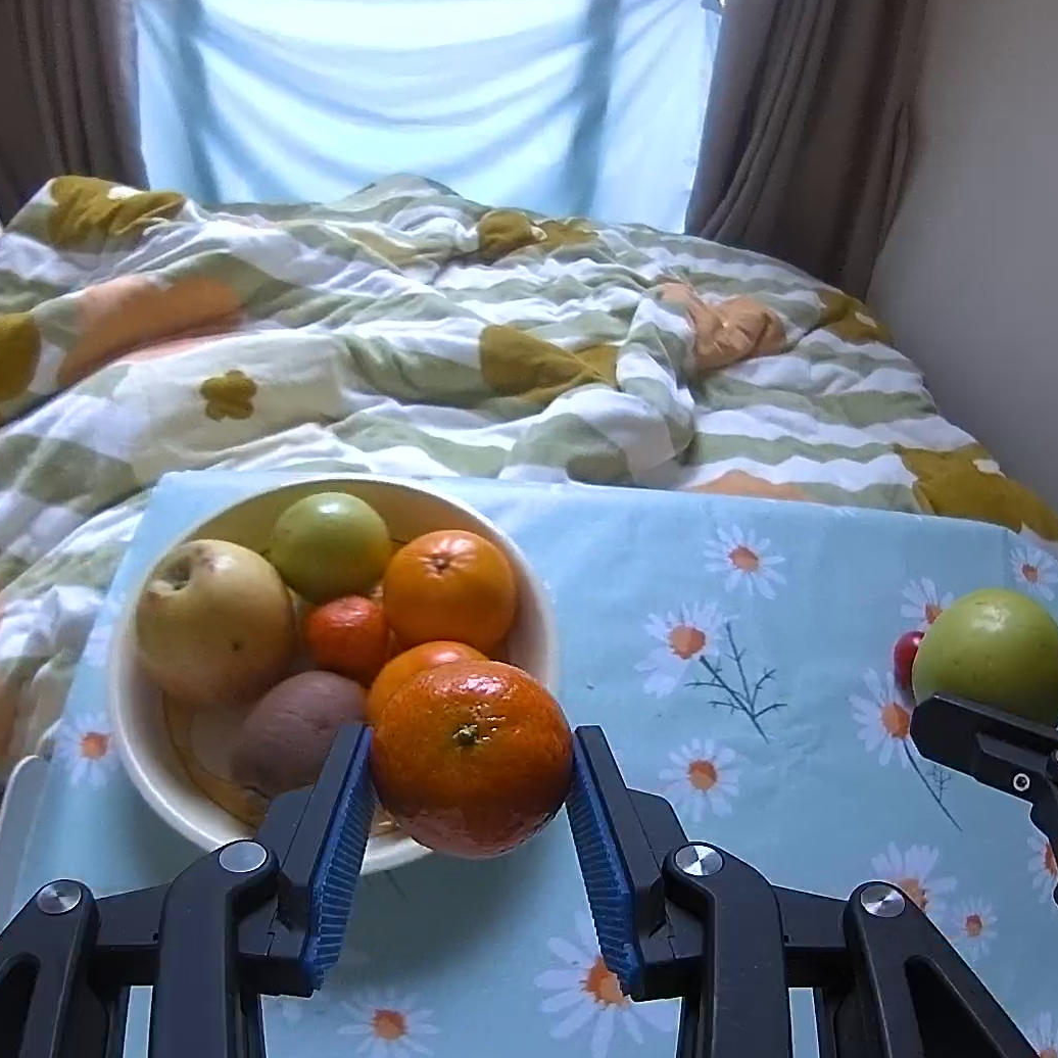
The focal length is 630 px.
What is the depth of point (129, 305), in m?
0.673
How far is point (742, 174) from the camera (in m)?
1.076
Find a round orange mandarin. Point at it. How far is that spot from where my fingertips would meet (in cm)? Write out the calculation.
Where the fingertips would meet: pixel (471, 744), depth ≈ 13.1 cm
Round orange mandarin: pixel (473, 758), depth ≈ 9.7 cm
Forward = object depth − fingertip depth = 9.7 − 13.1 = -3.4 cm
Right of the fingertips ≈ 0.0 cm
Down from the fingertips ≈ -0.7 cm
Total distance = √(forward² + right² + down²) = √((-3.4)² + 0.0² + (-0.7)²) = 3.5 cm
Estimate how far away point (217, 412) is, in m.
0.653
